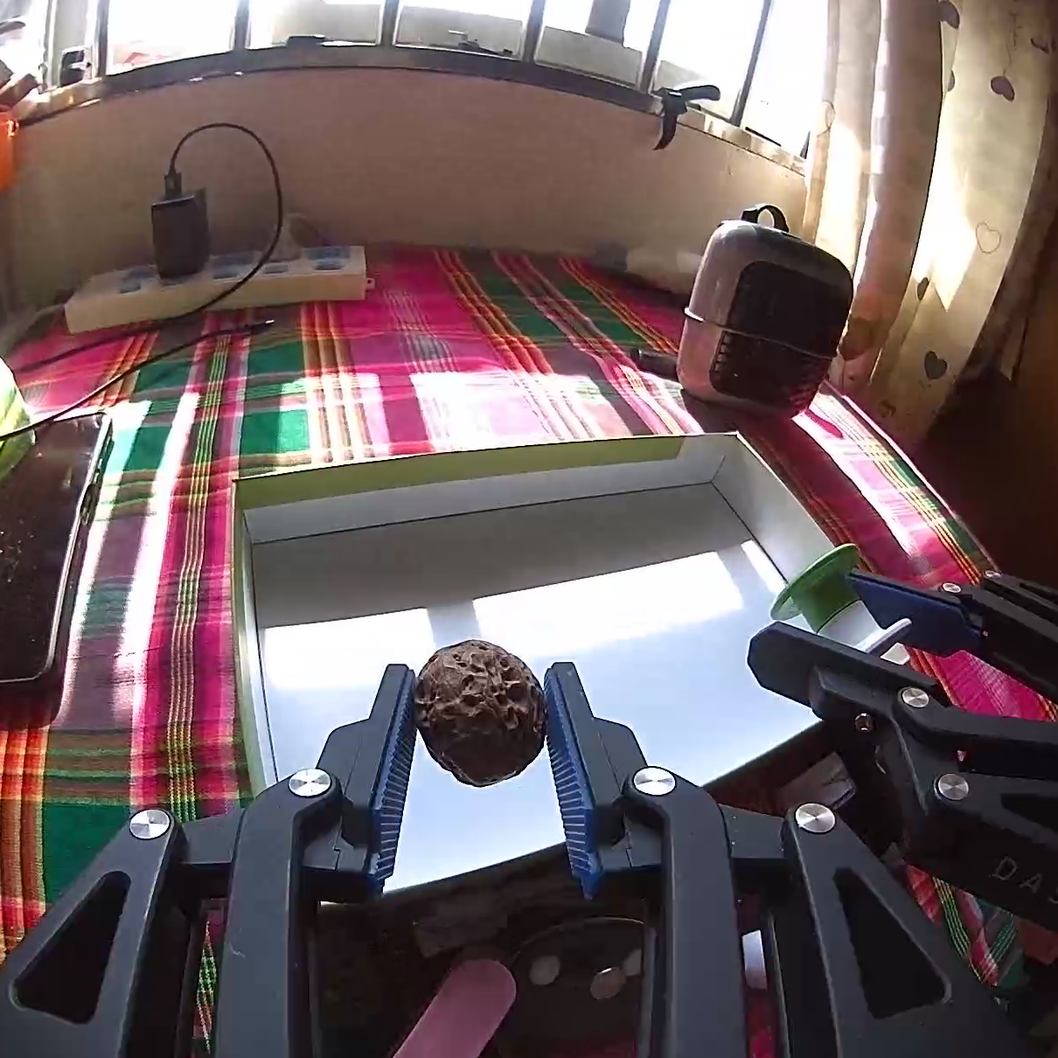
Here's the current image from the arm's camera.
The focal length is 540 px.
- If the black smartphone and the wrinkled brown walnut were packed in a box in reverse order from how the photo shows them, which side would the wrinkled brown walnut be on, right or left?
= left
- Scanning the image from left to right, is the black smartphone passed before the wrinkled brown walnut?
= yes
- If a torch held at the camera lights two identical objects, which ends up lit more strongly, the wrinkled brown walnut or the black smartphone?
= the wrinkled brown walnut
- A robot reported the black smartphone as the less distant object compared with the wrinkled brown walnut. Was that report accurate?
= no
